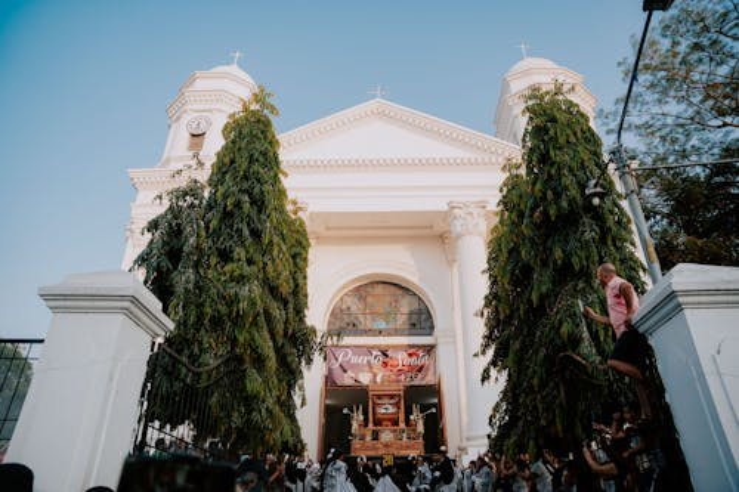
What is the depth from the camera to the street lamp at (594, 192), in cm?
617.2
